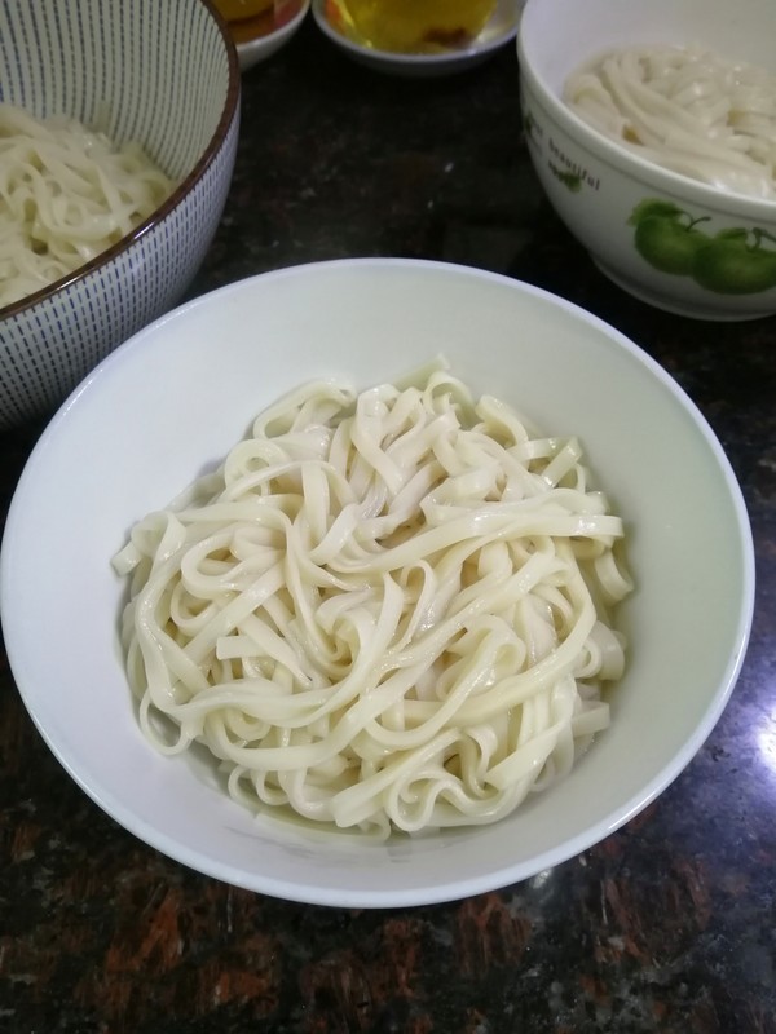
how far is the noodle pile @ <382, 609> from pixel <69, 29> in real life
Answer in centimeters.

22.4

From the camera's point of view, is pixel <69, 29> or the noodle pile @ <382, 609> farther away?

pixel <69, 29>

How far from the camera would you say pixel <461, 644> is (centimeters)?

32.7

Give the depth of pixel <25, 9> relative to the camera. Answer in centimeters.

41.8

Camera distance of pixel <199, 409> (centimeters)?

35.6

